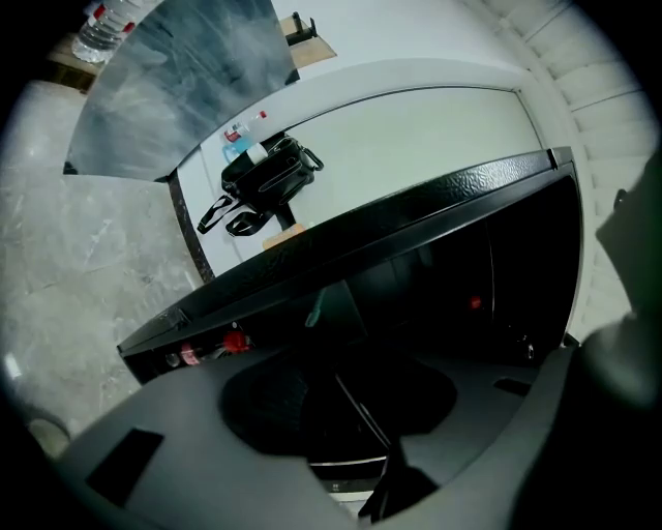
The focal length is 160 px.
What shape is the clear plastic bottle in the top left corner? Roughly cylindrical
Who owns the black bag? The photo doesn't show who the bag belongs to, so I can't tell.
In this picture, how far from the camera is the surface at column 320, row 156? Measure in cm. 67.1 centimetres
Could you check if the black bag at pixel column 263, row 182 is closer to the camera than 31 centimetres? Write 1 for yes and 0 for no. 0
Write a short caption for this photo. A wide-angle view of a black bag lying on a pale surface near a dark, open compartment.
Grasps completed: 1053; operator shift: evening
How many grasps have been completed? 1053 grasps have been completed.
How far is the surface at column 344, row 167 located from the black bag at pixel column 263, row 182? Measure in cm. 39.3 centimetres
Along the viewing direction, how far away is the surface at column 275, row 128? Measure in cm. 62.9 centimetres
